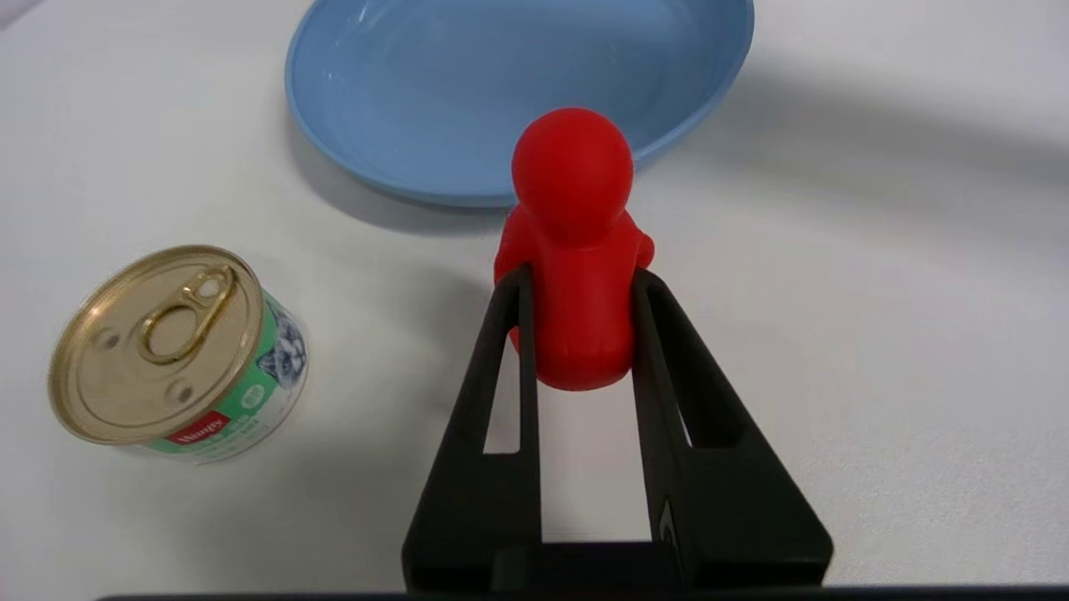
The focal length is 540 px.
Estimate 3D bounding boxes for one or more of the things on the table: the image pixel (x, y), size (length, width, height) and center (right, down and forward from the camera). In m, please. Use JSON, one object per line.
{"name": "tin can", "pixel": [183, 354], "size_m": [0.064, 0.063, 0.036], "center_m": [-0.110, 0.020, 0.178]}

